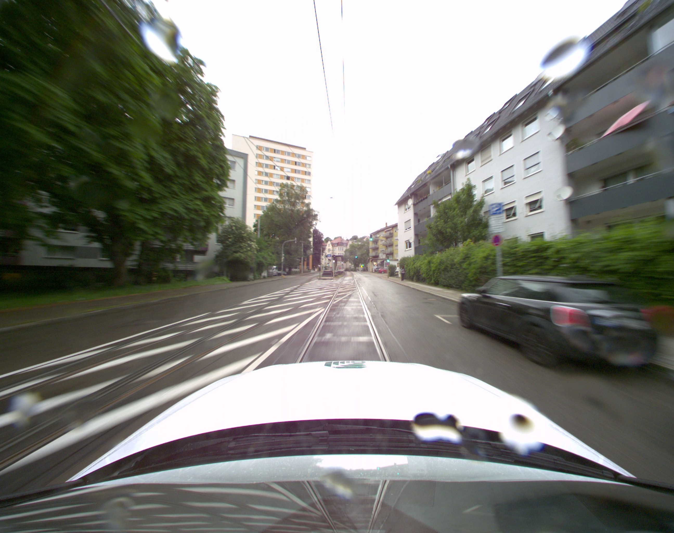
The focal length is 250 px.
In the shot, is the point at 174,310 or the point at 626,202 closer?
the point at 174,310

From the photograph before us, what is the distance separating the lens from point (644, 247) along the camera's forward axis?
20.3 ft

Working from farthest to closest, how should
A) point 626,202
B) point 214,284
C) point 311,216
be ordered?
point 311,216
point 214,284
point 626,202

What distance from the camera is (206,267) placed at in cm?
3336

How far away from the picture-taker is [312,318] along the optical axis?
7593 mm

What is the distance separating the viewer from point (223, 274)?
29653 millimetres

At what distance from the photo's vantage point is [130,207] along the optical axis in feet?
46.6

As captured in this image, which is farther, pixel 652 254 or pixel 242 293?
pixel 242 293

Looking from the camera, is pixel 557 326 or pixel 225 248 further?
pixel 225 248

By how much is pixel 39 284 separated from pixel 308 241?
165 feet

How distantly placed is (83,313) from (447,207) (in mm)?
23237

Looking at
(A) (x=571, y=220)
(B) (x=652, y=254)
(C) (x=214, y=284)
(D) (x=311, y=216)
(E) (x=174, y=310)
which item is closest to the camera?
(B) (x=652, y=254)

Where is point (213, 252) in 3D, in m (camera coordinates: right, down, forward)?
(-17.58, -1.63, 34.47)

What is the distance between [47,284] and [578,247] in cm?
3252

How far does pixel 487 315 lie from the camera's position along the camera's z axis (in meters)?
5.56

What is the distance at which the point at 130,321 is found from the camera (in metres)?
7.55

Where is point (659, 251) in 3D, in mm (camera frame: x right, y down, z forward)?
(7366, -302, 5838)

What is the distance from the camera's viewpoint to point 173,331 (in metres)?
6.10

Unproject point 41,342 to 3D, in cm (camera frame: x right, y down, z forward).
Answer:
(-647, 164, 543)

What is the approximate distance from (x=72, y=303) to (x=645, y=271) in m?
19.2

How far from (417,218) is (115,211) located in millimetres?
29850

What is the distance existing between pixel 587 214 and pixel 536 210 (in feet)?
11.5

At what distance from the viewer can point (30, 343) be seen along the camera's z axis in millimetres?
5417
